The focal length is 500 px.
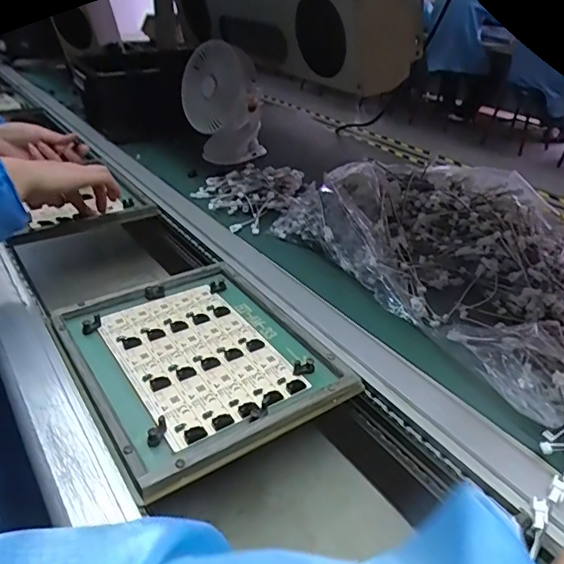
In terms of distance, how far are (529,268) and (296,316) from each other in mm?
260

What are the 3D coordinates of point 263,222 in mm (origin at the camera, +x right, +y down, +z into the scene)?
(-27, -84, 710)

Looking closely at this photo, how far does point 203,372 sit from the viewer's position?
1.482 feet

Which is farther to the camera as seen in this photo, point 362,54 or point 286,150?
point 286,150

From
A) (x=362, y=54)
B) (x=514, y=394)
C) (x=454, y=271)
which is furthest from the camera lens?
(x=362, y=54)

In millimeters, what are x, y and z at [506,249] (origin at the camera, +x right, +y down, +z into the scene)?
(248, -36, 557)

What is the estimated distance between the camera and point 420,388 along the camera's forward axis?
0.412 meters

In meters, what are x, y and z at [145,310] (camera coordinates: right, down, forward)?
(-0.144, 0.030, 0.529)

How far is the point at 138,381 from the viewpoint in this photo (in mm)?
441

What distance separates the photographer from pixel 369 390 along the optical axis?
17.35 inches

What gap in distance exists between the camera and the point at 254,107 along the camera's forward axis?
2.609ft

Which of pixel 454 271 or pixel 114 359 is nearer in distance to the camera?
pixel 114 359

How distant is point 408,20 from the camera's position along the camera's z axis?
703 millimetres

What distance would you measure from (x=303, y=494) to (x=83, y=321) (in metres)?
0.272

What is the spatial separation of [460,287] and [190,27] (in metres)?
0.825

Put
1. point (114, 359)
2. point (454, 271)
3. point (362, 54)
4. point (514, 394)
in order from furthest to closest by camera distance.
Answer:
point (362, 54)
point (454, 271)
point (114, 359)
point (514, 394)

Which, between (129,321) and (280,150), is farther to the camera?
(280,150)

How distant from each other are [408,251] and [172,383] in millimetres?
318

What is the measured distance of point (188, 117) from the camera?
89.4 cm

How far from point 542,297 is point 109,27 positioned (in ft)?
3.474

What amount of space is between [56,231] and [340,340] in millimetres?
441

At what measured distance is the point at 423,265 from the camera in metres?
0.573

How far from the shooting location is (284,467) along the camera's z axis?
18.92 inches
